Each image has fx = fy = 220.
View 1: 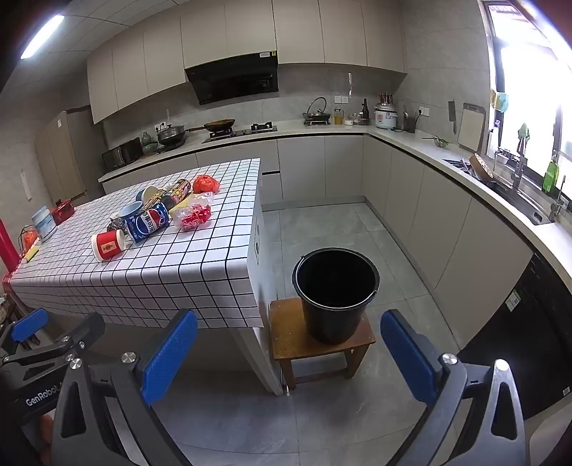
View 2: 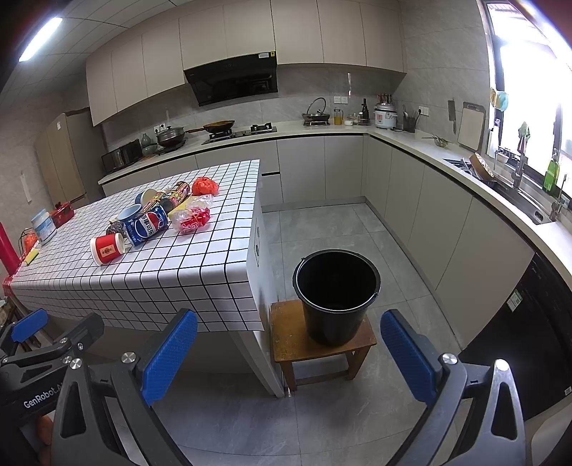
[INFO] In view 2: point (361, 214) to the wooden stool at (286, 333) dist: 170.5 cm
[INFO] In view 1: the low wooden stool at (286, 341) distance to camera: 71.6 cm
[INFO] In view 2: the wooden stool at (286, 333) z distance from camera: 74.3 cm
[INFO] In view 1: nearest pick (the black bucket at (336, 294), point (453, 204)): the black bucket at (336, 294)
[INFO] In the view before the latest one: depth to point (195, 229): 47.7 cm
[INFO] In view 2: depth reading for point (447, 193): 96.0 cm
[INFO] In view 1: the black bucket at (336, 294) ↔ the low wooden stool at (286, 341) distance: 24.1 cm
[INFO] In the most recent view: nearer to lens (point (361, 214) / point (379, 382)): point (379, 382)
